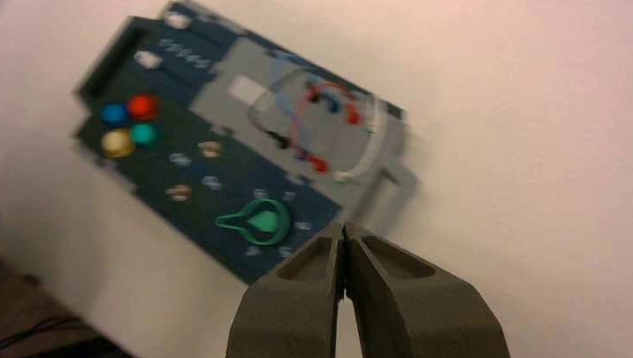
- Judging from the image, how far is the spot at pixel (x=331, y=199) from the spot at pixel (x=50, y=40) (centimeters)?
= 54.3
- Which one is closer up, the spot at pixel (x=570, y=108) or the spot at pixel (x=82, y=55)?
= spot at pixel (x=570, y=108)
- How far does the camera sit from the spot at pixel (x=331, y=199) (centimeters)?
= 34.4
